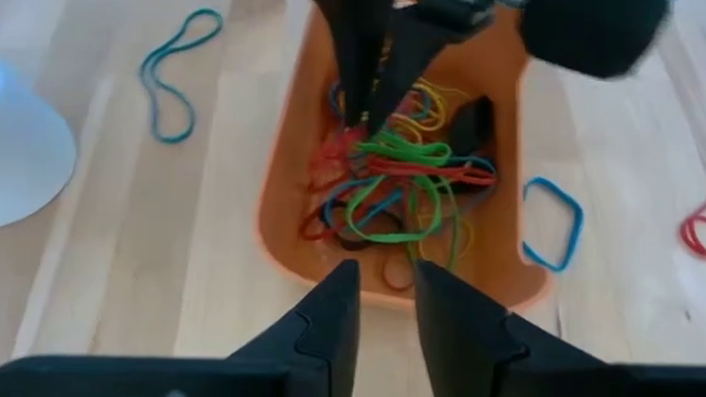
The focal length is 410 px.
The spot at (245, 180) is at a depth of 28.7 cm.
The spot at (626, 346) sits 24.7 cm from the camera.
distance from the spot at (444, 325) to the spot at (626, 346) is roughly 23.3 cm
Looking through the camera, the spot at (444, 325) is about 8.3 cm away.
